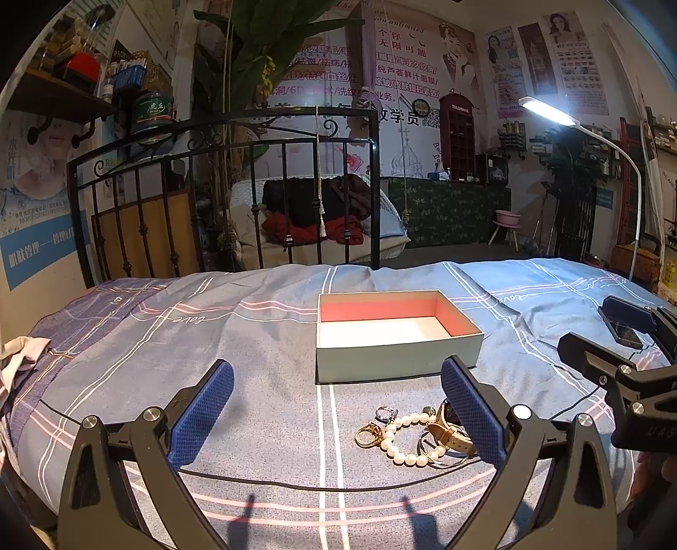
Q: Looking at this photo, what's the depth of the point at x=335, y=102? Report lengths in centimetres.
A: 225.9
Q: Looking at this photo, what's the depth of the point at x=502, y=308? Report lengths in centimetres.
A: 41.2
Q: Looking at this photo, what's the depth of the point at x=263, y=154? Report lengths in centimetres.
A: 226.4
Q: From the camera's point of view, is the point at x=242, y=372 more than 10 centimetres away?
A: Yes
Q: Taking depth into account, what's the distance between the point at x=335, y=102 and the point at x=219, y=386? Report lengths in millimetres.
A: 2930
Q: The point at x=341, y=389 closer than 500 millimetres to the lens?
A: Yes
